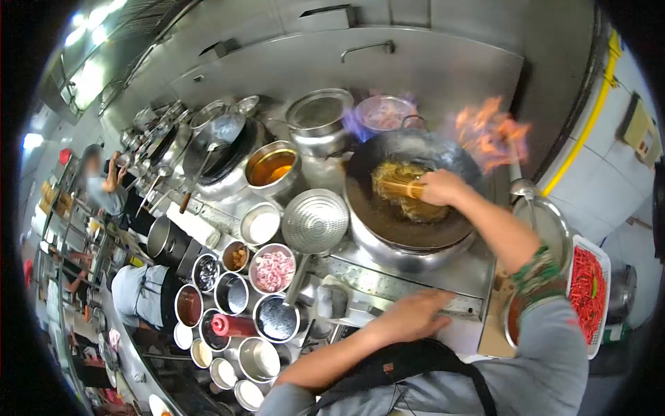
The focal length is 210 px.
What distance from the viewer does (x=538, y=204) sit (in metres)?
0.475

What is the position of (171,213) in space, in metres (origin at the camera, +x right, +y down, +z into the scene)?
(-1.013, 0.019, 0.928)

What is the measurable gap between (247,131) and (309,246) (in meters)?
0.712

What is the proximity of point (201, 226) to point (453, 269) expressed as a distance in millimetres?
1044

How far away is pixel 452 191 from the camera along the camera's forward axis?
1.228ft

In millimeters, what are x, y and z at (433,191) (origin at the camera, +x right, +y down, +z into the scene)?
(182, -39, 415)

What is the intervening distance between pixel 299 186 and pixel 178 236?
42.79 inches

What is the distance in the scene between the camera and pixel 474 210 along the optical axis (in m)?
0.350

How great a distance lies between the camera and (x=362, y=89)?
0.894 metres

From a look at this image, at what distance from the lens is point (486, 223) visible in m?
0.335

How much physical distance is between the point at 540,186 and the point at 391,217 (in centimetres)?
58.2

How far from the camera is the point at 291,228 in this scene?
75.9 centimetres

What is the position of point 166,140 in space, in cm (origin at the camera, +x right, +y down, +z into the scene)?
(-153.7, -59.6, 125.9)

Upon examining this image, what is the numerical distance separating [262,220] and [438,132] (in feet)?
2.587

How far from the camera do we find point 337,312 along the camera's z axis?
0.583 meters

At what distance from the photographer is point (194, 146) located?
100.0 cm

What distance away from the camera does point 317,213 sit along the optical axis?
2.537 feet
